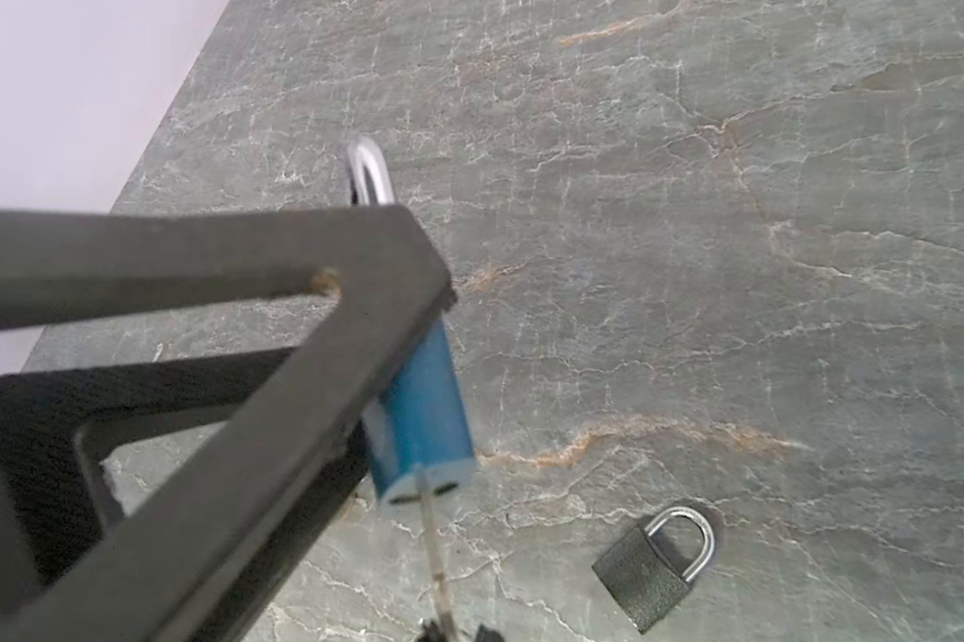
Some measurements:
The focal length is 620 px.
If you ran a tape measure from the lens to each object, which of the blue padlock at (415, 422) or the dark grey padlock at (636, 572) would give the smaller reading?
the blue padlock
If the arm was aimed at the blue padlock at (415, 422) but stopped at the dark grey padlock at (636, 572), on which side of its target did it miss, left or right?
right
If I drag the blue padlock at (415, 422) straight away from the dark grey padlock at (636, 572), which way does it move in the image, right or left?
left
